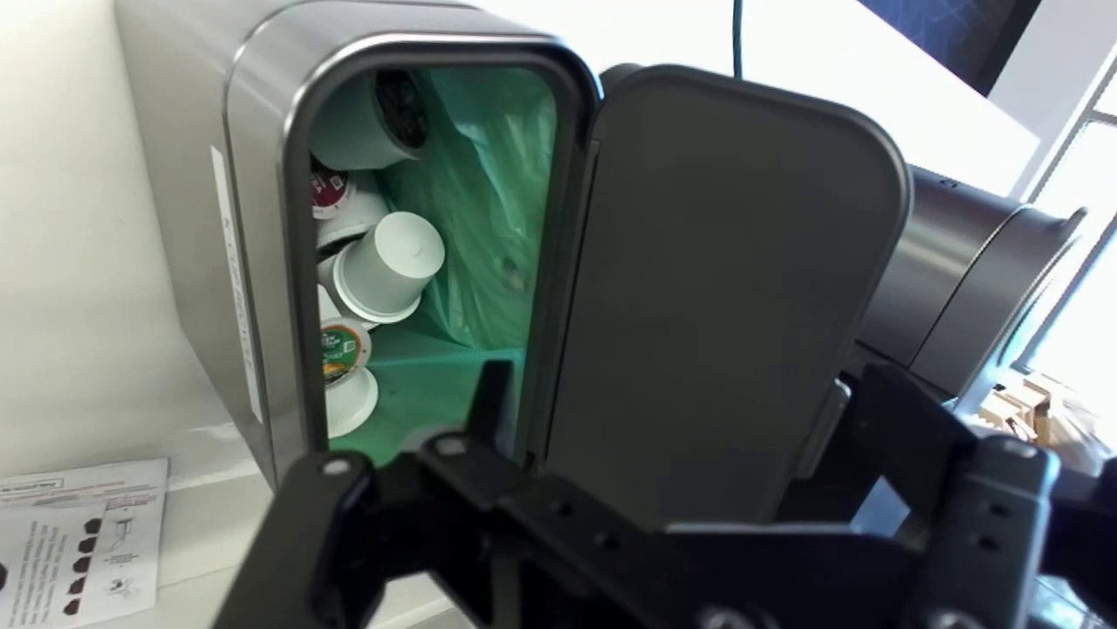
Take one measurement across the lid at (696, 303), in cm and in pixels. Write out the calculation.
True span ≈ 10.8 cm
Endpoints: (577, 274), (851, 341)
Span in pixels = √((851 - 577)² + (341 - 274)²) = 282 px
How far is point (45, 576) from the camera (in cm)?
40.9
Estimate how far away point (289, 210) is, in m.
0.182
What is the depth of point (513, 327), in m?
0.307
